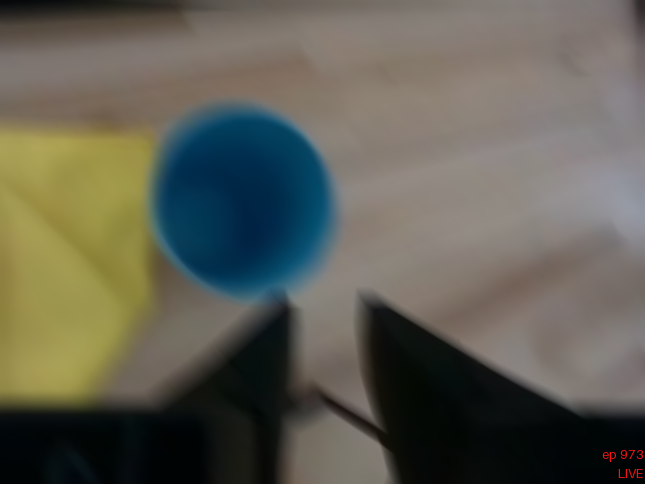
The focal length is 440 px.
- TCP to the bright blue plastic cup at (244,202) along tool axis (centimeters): 16.5
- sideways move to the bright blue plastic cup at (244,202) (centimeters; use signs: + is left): 3.9
